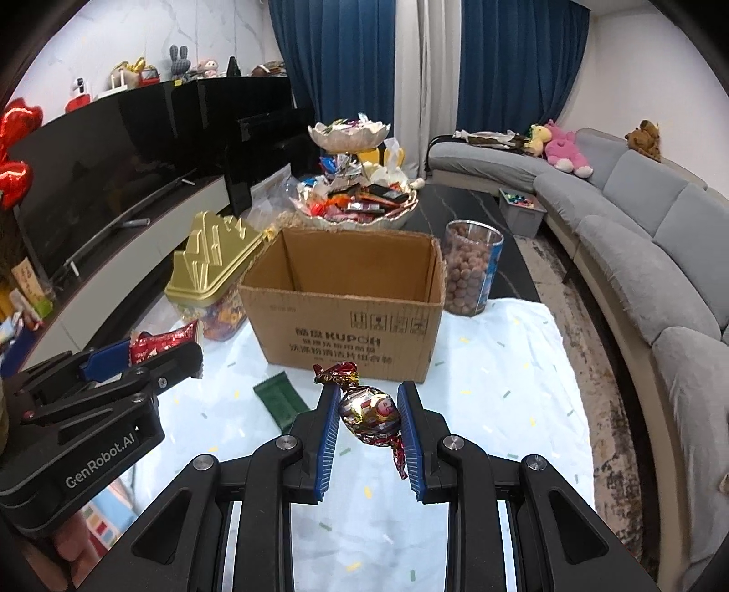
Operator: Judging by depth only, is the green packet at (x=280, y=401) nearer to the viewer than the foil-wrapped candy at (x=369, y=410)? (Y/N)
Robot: N
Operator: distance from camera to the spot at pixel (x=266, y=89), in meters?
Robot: 1.741 m
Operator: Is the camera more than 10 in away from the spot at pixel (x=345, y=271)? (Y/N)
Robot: Y
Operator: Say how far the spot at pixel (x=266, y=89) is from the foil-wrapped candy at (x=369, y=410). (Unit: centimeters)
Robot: 272.2 cm
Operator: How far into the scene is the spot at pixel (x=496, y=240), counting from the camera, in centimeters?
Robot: 43.1 cm
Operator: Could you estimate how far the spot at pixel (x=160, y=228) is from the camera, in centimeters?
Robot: 107.0 cm
